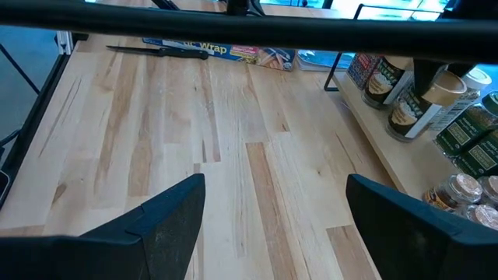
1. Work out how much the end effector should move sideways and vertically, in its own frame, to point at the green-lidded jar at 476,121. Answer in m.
To line the gripper up with the green-lidded jar at 476,121 in its own frame, it should move 0.315m to the right and 0.045m down.
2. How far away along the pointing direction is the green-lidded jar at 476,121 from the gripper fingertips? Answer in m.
The along-axis distance from the fingertips to the green-lidded jar at 476,121 works out to 0.257m.
